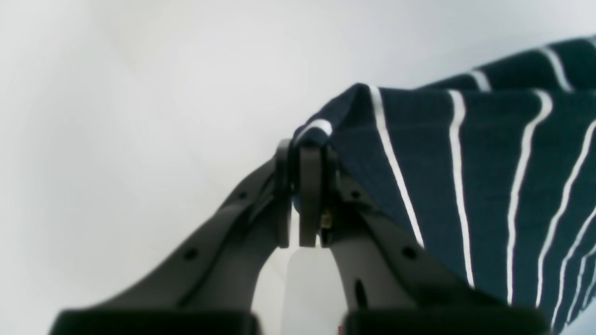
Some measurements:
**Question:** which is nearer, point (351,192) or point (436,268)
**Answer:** Point (436,268).

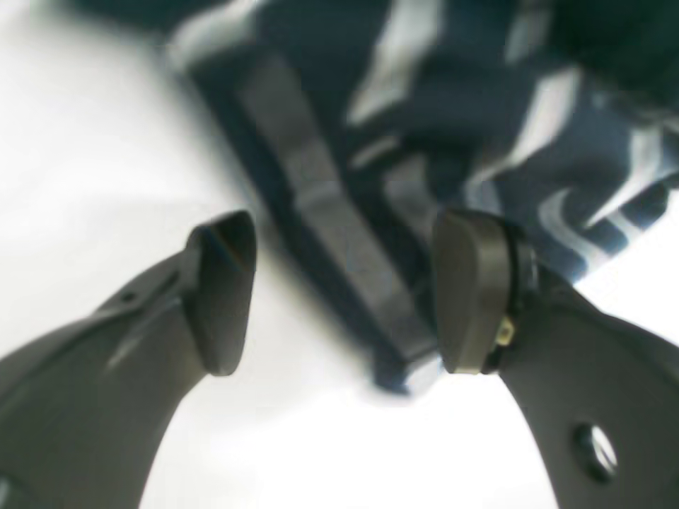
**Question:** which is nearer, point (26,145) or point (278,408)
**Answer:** Point (26,145).

